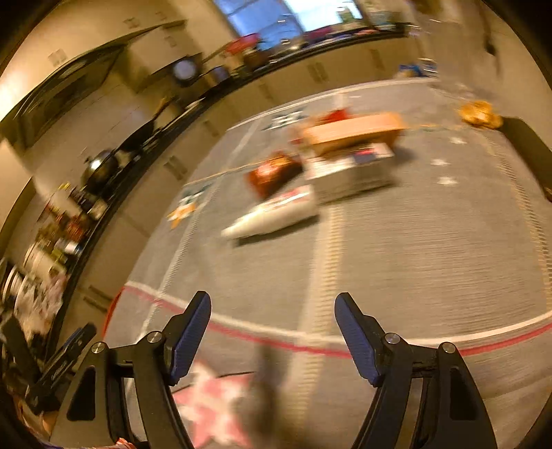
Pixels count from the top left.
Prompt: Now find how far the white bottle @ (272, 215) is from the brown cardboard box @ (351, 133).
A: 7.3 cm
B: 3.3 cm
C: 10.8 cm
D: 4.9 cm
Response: C

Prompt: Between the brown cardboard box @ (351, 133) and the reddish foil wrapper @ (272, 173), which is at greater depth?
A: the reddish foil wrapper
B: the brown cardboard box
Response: A

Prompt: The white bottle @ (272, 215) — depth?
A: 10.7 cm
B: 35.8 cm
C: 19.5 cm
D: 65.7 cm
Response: C

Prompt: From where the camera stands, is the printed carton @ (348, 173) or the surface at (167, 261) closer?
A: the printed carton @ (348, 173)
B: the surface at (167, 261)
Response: A

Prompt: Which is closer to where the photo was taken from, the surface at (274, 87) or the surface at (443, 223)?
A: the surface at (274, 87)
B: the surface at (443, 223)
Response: B

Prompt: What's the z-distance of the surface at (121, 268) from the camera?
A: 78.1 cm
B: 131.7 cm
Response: A

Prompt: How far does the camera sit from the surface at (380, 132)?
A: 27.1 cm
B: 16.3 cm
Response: B

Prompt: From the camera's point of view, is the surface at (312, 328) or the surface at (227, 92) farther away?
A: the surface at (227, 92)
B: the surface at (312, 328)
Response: A

